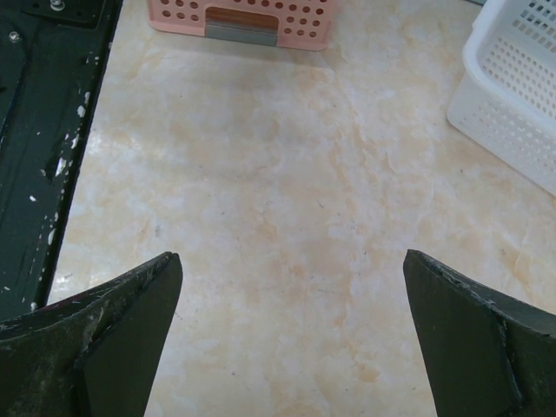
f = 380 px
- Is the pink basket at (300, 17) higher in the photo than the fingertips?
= yes
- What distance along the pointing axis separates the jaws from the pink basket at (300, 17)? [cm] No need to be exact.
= 35
